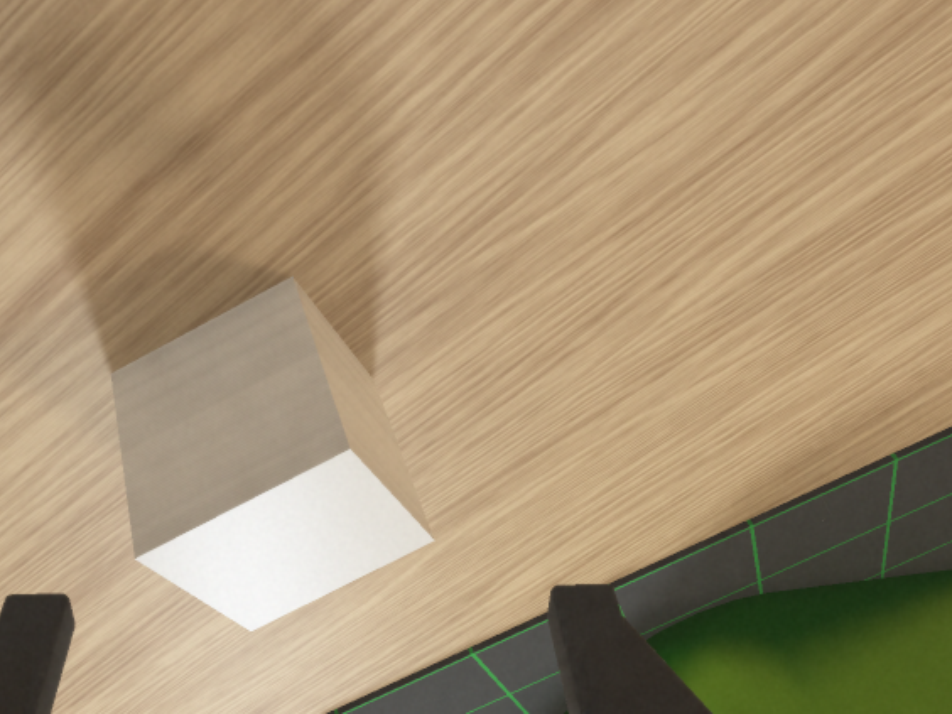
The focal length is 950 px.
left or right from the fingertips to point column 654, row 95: right
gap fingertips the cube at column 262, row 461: 4 cm
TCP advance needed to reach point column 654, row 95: 9 cm
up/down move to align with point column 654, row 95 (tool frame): up by 5 cm
